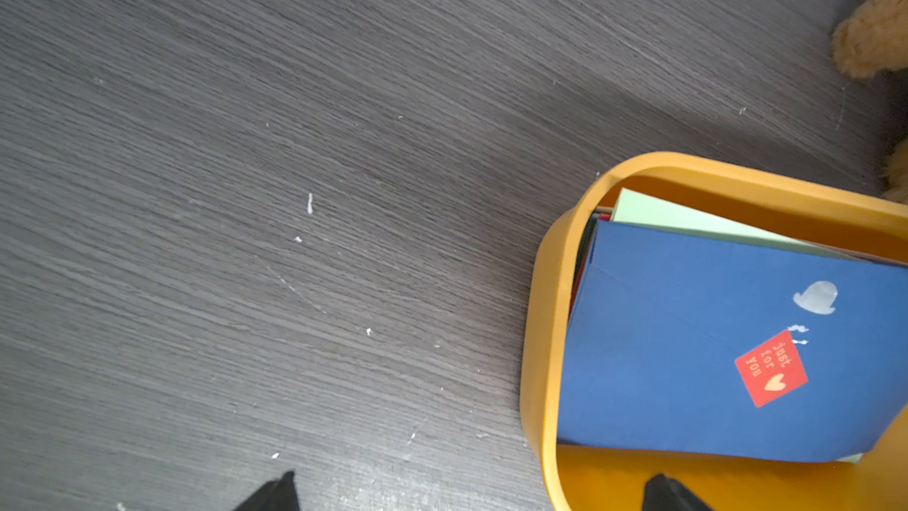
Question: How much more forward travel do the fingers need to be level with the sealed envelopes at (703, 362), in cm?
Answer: 8.2 centimetres or so.

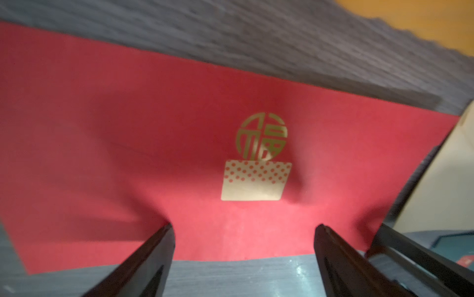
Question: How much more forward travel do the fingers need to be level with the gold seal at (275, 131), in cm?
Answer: 1.0 centimetres or so.

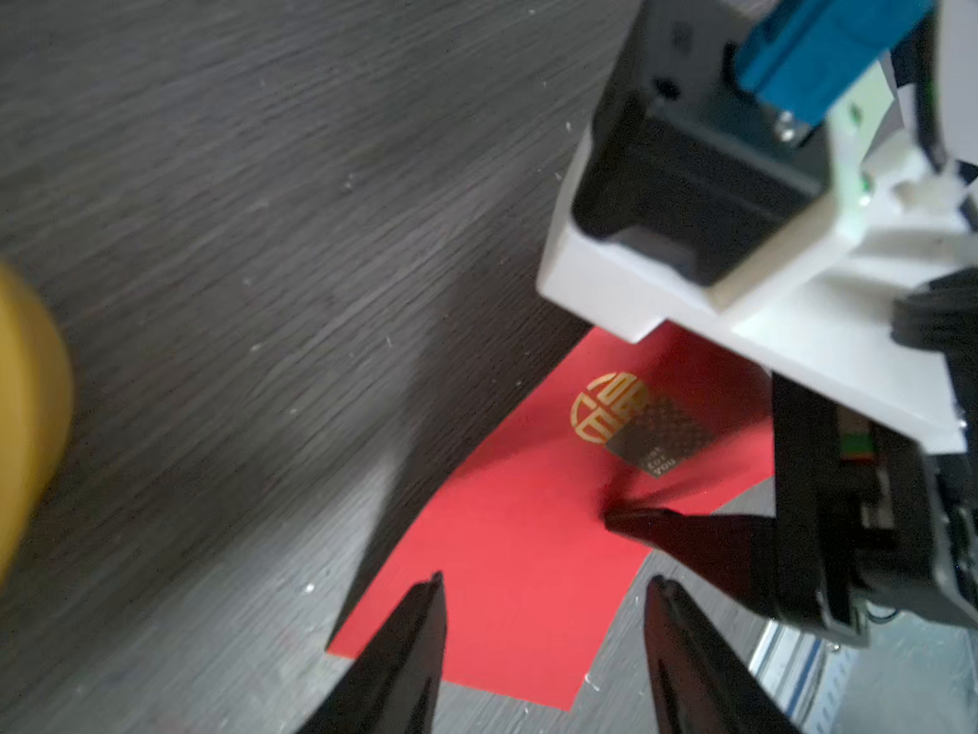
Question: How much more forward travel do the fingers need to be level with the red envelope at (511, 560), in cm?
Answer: 4.7 centimetres or so.

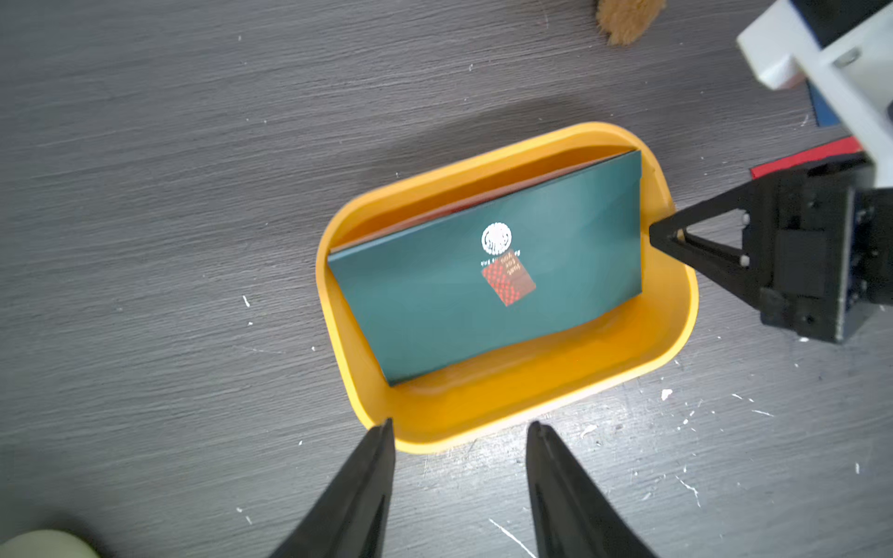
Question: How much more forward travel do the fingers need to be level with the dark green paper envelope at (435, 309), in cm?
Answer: 11.8 centimetres or so.

